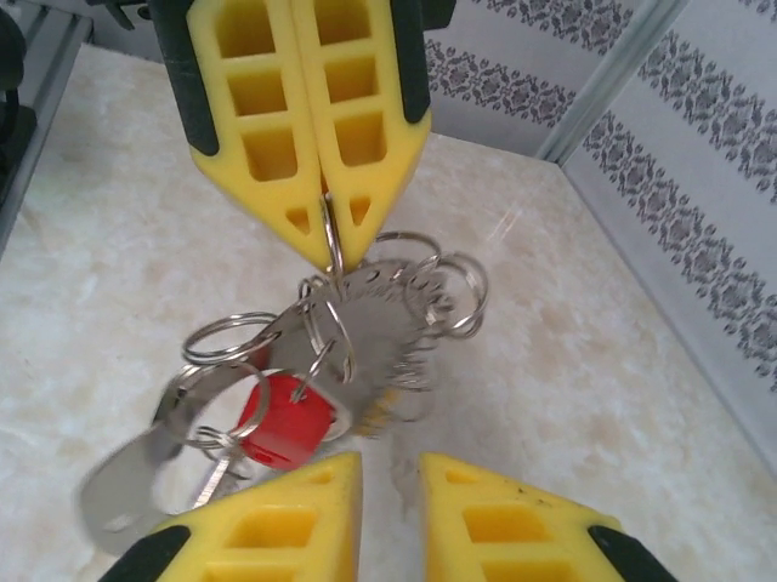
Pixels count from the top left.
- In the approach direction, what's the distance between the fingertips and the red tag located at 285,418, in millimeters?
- 34 millimeters
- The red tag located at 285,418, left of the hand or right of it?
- left
